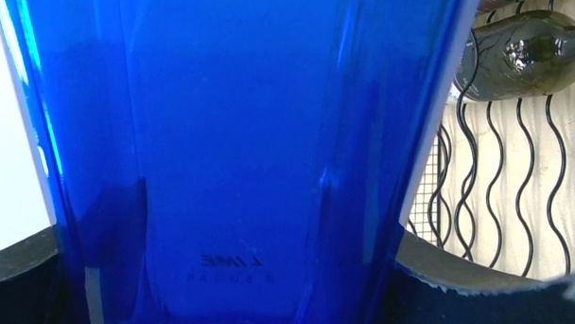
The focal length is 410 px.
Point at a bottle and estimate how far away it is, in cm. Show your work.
Pixel: (536, 48)
Endpoints: (544, 10), (554, 92)
Apparent size = √((554 − 544)² + (92 − 10)²) = 83 px
True size ≈ 6.8 cm
Distance = focal length × true size / apparent size = 410 × 6.8 / 83 = 33.6 cm
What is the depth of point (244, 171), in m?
0.07
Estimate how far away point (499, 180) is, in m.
0.44
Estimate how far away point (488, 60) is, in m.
0.36
